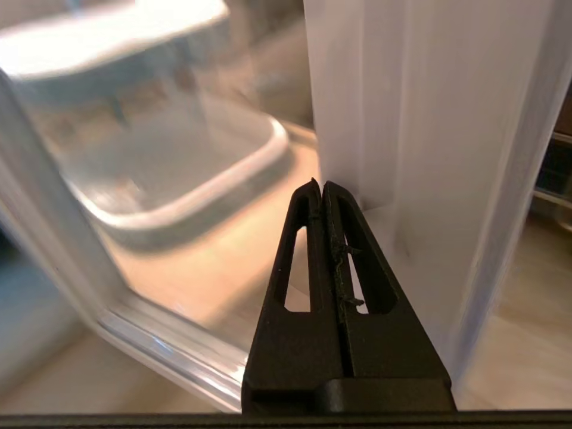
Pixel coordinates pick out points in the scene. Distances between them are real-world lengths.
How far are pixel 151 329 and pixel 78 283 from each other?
0.084 m

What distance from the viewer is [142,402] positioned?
43.9 cm

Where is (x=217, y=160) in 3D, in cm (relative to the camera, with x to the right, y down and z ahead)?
(-12.3, -9.6, 69.6)

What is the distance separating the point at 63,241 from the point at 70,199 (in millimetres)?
38

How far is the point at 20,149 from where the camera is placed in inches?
11.61

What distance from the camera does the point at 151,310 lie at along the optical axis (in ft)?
1.342

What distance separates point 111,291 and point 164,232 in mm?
165

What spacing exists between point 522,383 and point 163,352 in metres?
1.282

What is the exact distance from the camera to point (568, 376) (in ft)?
4.053

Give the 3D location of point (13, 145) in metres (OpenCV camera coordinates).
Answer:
(-0.204, -0.052, 0.291)

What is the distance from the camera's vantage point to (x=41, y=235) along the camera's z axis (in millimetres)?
338

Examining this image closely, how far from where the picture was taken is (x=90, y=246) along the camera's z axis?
370 millimetres

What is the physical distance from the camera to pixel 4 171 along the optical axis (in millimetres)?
296

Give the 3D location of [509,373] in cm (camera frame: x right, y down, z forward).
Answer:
(72.4, 51.8, 124.2)

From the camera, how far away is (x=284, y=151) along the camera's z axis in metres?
0.690

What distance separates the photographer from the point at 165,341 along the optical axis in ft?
1.247
